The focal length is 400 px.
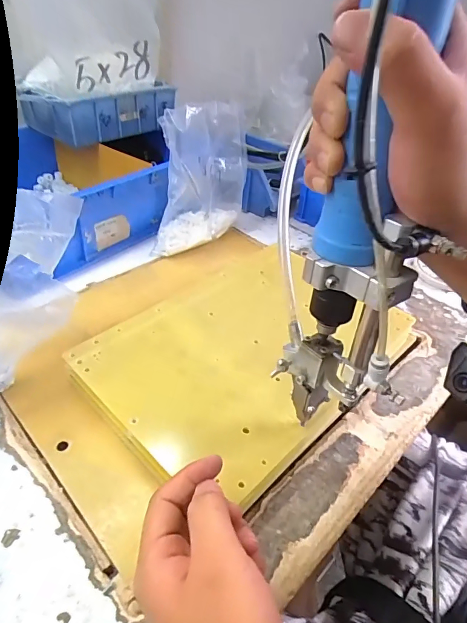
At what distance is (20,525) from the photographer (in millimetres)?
272

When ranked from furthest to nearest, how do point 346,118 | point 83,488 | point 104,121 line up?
point 104,121, point 83,488, point 346,118

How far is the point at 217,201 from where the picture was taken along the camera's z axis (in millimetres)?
567

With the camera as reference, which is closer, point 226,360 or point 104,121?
point 226,360

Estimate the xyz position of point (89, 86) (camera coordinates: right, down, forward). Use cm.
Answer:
(-18.4, -28.7, 51.0)

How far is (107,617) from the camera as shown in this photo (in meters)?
0.237

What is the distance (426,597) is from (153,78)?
2.213ft

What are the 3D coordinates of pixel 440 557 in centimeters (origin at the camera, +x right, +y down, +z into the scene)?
(18.9, 22.5, 36.4)

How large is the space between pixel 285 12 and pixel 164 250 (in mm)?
734

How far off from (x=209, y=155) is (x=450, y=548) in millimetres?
491

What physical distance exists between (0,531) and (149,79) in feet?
1.840

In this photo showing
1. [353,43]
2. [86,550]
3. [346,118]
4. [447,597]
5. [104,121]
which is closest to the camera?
[353,43]

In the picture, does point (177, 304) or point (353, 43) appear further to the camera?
point (177, 304)

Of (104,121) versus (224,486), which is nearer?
(224,486)

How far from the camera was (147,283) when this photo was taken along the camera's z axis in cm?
49.0

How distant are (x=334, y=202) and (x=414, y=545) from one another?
355mm

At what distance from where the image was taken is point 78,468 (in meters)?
0.309

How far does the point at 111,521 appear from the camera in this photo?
282mm

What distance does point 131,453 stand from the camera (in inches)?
12.63

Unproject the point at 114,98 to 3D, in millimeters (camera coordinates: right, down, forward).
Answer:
(-160, -285, 534)

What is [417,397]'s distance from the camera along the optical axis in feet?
1.261

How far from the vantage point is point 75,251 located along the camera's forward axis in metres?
0.483

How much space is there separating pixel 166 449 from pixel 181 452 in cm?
1.1
